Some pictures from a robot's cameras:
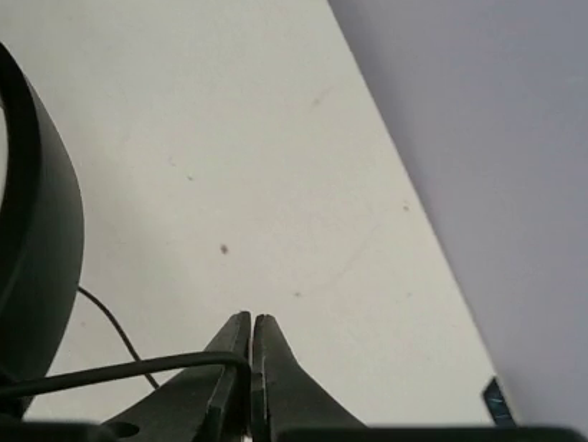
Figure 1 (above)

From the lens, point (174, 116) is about 40 cm away.
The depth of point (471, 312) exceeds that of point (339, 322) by 11 cm.
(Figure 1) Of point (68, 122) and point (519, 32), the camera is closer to point (68, 122).
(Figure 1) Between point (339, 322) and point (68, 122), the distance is 26 cm.
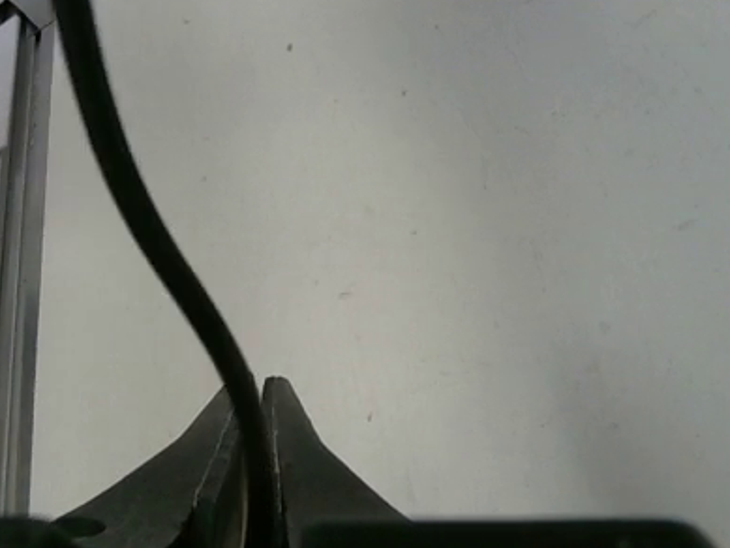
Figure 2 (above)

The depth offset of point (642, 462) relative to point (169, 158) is -21 cm.
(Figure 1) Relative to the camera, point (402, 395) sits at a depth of 50 cm.
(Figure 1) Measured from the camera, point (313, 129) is 48 cm away.
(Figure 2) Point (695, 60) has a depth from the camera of 35 cm.
